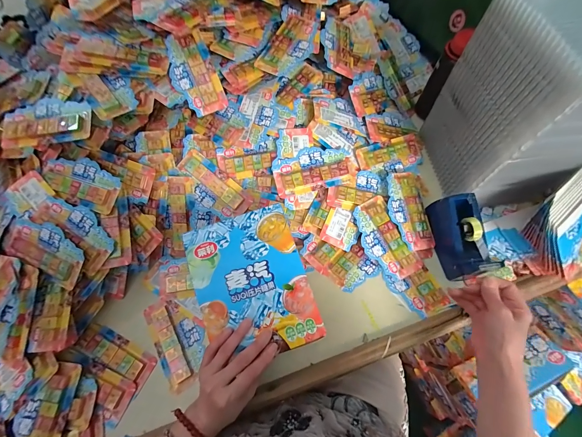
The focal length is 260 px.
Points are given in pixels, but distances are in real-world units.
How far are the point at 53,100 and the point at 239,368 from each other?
500 millimetres

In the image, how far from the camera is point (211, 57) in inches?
18.30

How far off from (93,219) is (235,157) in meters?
0.254

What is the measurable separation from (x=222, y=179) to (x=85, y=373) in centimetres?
37.5

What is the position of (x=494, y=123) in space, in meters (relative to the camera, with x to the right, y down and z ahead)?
(0.291, -0.136, 0.371)

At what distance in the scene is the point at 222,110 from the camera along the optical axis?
468 mm

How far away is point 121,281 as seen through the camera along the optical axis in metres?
0.455

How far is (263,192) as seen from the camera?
485 mm

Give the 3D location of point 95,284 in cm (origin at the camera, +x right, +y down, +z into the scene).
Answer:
(-31.4, 10.7, 41.7)

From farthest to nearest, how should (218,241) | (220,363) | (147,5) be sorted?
1. (147,5)
2. (218,241)
3. (220,363)

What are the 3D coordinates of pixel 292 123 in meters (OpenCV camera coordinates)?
(0.003, -0.176, 0.480)

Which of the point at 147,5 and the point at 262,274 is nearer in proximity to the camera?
the point at 262,274

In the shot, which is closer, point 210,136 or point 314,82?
point 210,136

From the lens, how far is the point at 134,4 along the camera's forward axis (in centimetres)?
43.1

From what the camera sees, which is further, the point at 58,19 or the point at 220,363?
the point at 58,19

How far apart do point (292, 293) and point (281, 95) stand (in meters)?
0.364

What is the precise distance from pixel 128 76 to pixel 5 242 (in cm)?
34.3

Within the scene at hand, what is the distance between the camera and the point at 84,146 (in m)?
0.441

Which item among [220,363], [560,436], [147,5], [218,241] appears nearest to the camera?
[220,363]

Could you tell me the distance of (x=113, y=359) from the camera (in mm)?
413

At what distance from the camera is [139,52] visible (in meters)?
0.440

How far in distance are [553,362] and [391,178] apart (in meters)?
0.491

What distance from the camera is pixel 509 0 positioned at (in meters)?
0.325
